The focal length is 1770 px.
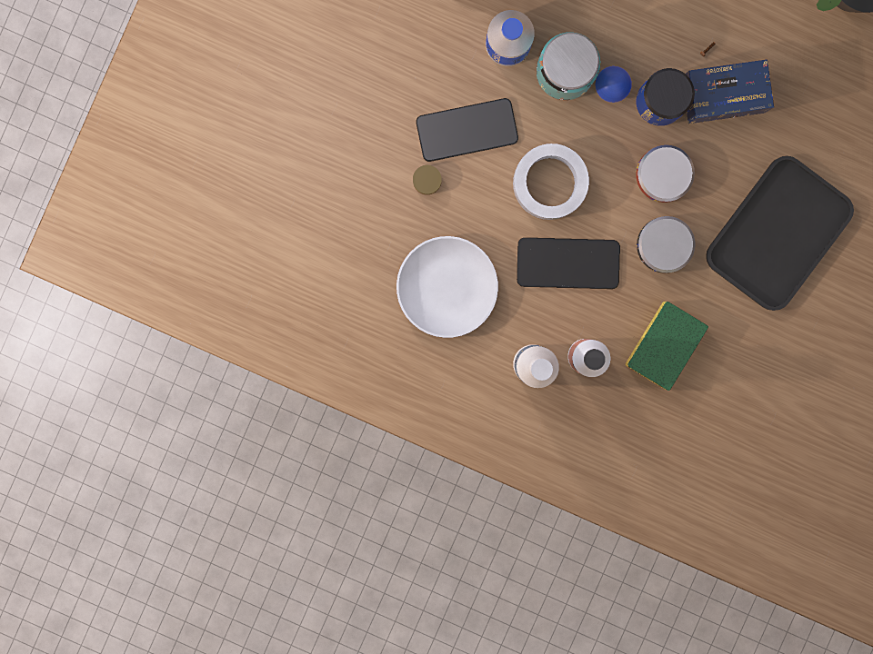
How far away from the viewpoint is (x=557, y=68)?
257.2 centimetres

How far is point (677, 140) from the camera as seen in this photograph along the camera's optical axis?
269.3 centimetres

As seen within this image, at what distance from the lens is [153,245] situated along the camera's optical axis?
8.839 feet

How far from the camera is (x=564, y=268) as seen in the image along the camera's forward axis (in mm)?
2687

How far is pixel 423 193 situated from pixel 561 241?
0.221 metres

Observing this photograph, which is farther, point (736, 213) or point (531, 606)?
point (531, 606)

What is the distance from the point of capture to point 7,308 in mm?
3462

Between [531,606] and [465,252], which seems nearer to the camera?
[465,252]

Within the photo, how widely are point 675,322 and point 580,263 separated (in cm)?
16.7

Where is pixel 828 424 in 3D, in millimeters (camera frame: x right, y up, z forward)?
(597, -149, 2698)

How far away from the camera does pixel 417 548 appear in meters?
3.467

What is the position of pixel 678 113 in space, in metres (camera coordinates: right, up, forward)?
(0.353, 0.310, 2.582)

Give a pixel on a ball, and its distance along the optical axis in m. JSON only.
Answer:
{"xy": [613, 84], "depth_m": 2.638}

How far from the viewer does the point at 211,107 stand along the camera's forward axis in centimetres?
269.2

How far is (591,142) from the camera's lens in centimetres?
269.3

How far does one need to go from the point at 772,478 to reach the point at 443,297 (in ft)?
1.874

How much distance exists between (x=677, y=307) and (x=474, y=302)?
0.305 m
